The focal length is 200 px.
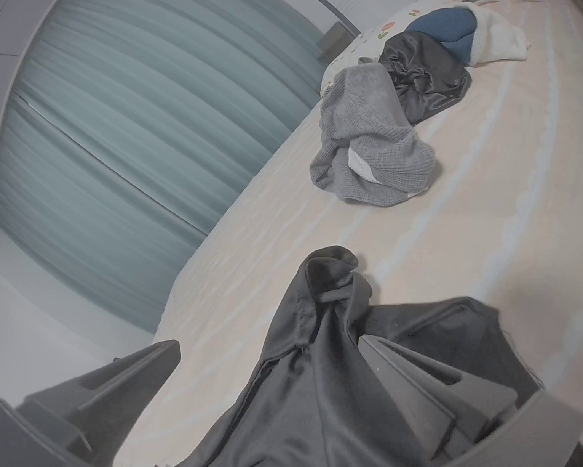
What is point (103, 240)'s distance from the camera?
4.066 ft

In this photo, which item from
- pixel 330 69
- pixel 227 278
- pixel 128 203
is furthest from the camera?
pixel 128 203

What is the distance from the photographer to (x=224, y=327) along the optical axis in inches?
12.71

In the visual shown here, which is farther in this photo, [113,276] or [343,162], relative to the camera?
[113,276]

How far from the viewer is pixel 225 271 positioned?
49.8 centimetres

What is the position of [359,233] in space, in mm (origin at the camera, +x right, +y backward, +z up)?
(79, -226, 0)

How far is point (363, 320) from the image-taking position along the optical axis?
0.15 m

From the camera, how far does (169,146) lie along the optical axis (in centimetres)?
111.5

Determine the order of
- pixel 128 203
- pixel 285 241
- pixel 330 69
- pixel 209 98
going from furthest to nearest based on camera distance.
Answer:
pixel 128 203 > pixel 209 98 > pixel 330 69 > pixel 285 241

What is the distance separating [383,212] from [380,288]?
92 mm

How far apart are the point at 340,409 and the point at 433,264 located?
0.13m

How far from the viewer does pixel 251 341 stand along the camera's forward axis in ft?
0.81

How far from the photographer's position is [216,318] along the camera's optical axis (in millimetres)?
364

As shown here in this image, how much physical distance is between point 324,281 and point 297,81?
4.836 feet

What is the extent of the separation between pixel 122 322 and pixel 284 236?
254.0 cm

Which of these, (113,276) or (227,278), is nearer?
(227,278)

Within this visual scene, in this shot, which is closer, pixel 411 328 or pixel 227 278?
pixel 411 328

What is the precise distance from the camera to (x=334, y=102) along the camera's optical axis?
246 millimetres

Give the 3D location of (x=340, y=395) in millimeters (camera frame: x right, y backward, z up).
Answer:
(41, -121, -120)

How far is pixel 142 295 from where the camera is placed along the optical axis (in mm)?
1569

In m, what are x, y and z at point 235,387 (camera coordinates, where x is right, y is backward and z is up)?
(-0.067, -0.206, -0.200)

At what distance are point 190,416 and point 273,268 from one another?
29.3 centimetres

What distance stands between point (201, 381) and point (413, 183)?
0.41 meters
